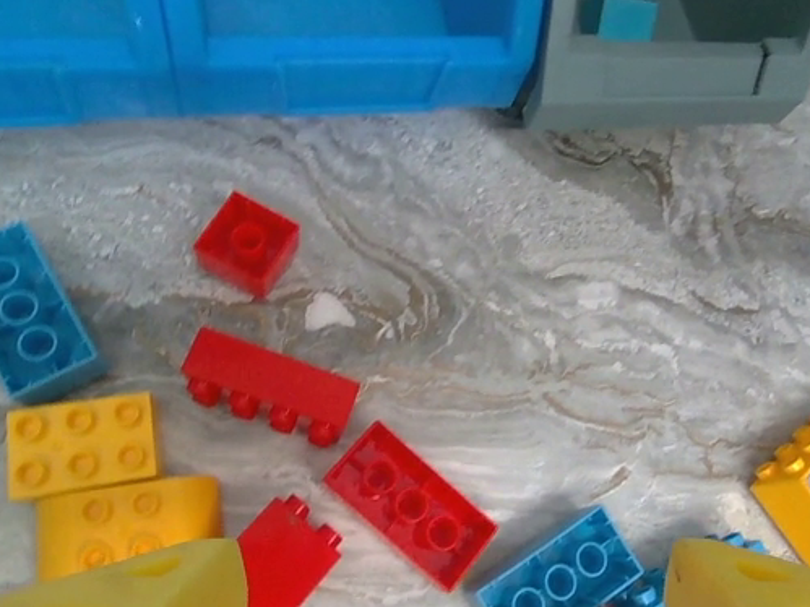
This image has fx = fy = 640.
To get the tool pointing straight at the grey bin @ (728, 57), which way do I go and by how much?
Answer: Right 134mm; up 61mm
In the left-right direction, how far is the bright blue rectangular plastic bin @ (450, 17) from the fingers?
Answer: Left 3mm
Which direction, left or right, aligns the end effector with the light blue brick @ (36, 341)?
Answer: Left
In gripper-forward terms, how far away is the bright blue rectangular plastic bin @ (450, 17) from the tips?
Answer: Roughly 314mm
Determine the axial distance between the fingertips and the grey bin @ (728, 57).
Answer: Roughly 271mm
The light blue brick @ (36, 341): still ahead of the fingertips after they advance 300mm in the direction they face?
Answer: Nope
